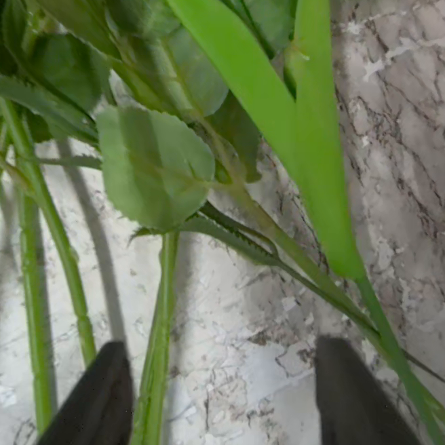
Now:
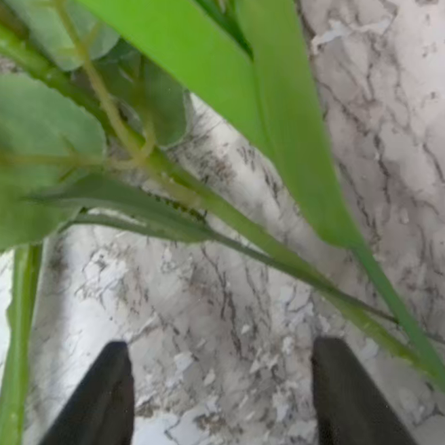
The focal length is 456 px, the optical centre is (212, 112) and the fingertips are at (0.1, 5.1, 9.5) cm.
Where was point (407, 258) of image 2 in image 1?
out of view
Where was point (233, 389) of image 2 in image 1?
[328, 331]
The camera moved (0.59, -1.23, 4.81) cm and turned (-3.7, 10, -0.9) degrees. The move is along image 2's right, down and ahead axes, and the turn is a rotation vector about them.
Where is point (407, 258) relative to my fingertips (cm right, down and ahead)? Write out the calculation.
Match in image 1: out of view, so can't triangulate
Depth ~ 17.0 cm
Right of the camera ~ 7.3 cm
Down from the camera ~ 5.1 cm
From the fingertips = (right, down, depth) - fingertips = (7.3, 5.1, 17.0) - (0.1, 5.1, 9.5) = (7.2, 0.0, 7.5) cm
Would closing now pinch that exact spot? no
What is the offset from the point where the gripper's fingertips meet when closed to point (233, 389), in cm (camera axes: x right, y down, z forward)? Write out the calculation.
Match in image 1: (328, 331)
Lens distortion: small
Without the rotation = (328, 331) rotated by (3.7, -10, 0.9) degrees = (241, 292)
Disparity in y = 292 - 389 = -97 px
Pixels from centre = 292 - 112 = 180 px
Depth = (focal length * move down - pixels from centre * move ahead) / disparity = (456 * (-1.23) - 180 * 4.81) / (-97) = (-560.88 - 865.8) / (-97) = -1426.68 / (-97) = 14.7 cm
Right of the camera ~ 0.7 cm
Down from the camera ~ 8.3 cm
From the fingertips = (right, down, depth) - fingertips = (0.7, 8.3, 14.7) - (0.1, 5.1, 9.5) = (0.6, 3.2, 5.2) cm
Would closing now pinch that exact spot? no
